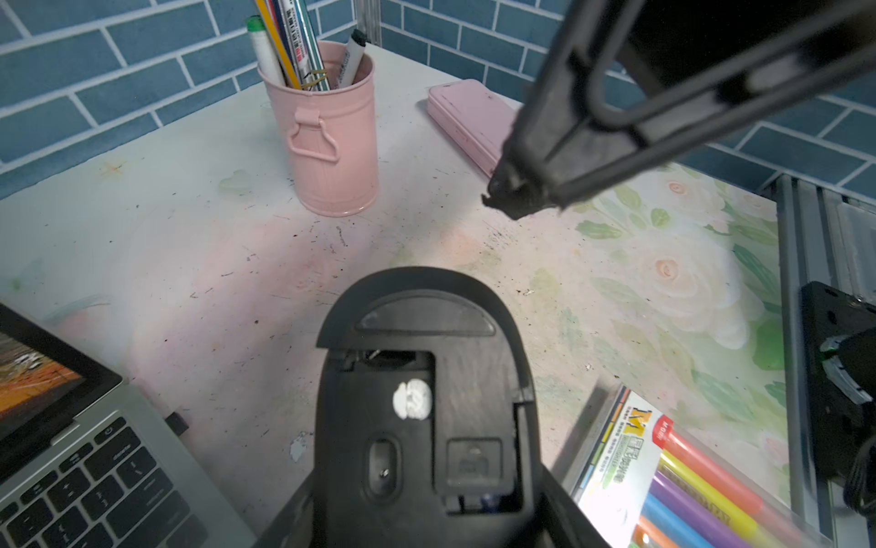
Is the laptop sitting left or right of the fingertips?
[A] left
[B] right
Answer: A
What distance is the laptop from the camera at?
[A] 7cm
[B] 18cm
[C] 11cm
Answer: B
Where is the laptop vertically relative to where my hand is pointing, in the wrist camera image?
[A] down by 9cm
[B] up by 9cm
Answer: A
